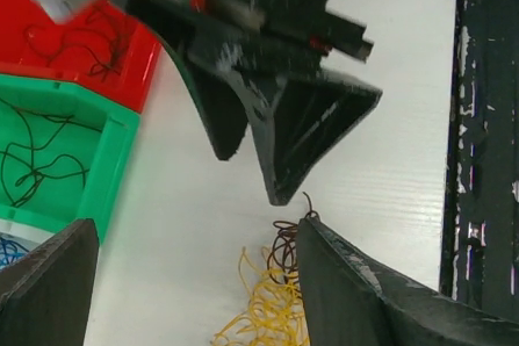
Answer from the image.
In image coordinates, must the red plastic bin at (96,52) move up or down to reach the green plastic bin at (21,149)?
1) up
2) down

2

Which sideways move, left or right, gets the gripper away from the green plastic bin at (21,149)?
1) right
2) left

1

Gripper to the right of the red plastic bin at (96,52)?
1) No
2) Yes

2

